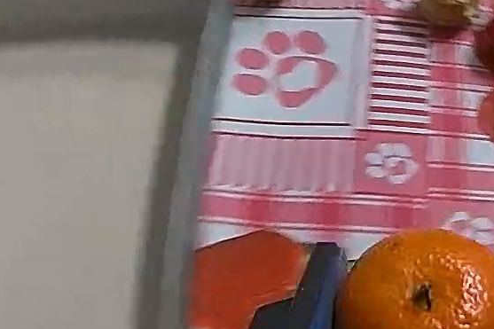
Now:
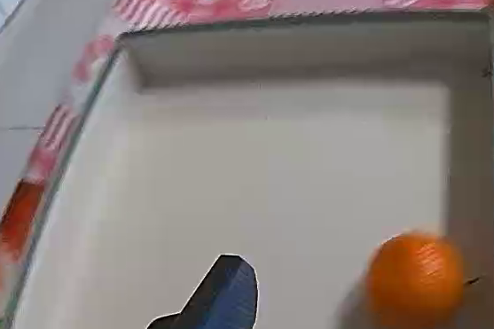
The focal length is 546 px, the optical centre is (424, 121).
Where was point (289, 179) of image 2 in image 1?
[29, 145]
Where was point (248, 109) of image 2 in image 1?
[6, 72]
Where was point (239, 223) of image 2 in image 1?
out of view
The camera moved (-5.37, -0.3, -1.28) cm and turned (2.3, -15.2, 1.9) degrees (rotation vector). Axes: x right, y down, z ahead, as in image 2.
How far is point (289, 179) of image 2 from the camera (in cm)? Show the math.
In image 1: (29, 145)
Lens distortion: too large to triangulate
Depth ~ 24.4 cm
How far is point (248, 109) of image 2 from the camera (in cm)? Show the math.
In image 1: (6, 72)
Lens distortion: too large to triangulate
Depth ~ 27.2 cm
